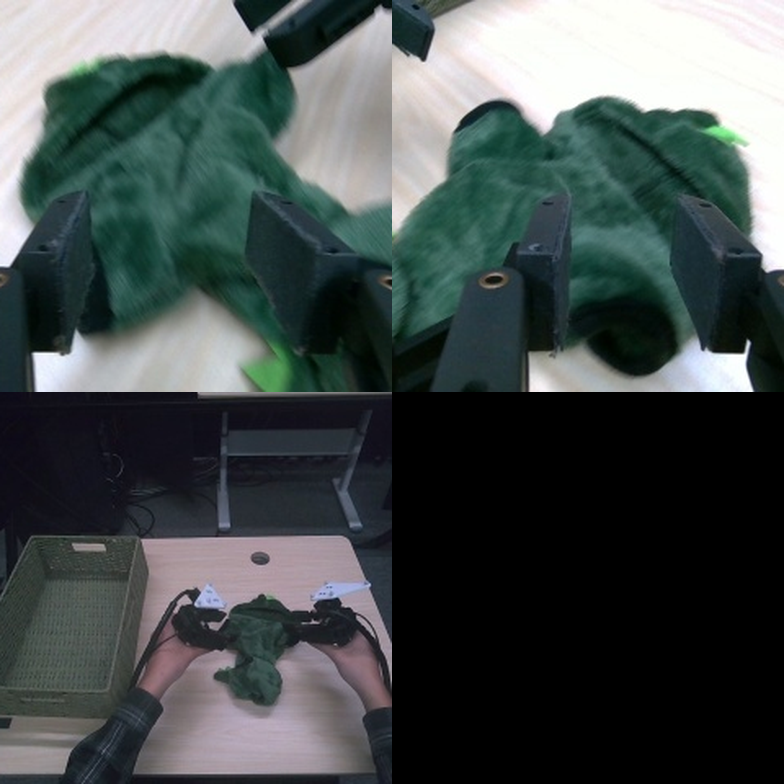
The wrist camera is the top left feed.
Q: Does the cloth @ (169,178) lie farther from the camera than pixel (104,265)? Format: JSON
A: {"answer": true}
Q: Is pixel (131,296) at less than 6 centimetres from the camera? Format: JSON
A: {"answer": false}
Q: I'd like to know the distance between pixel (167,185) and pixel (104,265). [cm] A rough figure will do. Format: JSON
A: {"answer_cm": 5}
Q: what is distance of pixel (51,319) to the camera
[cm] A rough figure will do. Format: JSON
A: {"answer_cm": 7}
